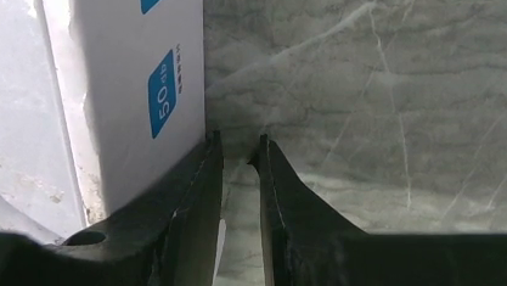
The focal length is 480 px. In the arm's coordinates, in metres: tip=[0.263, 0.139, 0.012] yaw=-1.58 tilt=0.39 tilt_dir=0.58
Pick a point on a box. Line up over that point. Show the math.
Box: pixel (32, 99)
Spot straight below the gripper: (241, 144)
Error right in the picture ≈ -0.020 m
Error up in the picture ≈ 0.051 m
Picture right, in the arm's axes = (cos(yaw), sin(yaw)) = (cos(-1.58), sin(-1.58)) = (-0.009, -1.000)
Picture up, in the arm's axes = (-sin(yaw), cos(yaw)) = (1.000, -0.009)
Move = error right × picture right + error up × picture up = -0.020 × (-0.009, -1.000) + 0.051 × (1.000, -0.009) = (0.051, 0.020) m
New position = tip + move = (0.263, 0.139) + (0.051, 0.020) = (0.314, 0.159) m
Length of the move = √(0.051² + 0.020²) = 0.055 m
Lined up to begin with (within 0.02 m)? 0.055 ≥ 0.02, so no
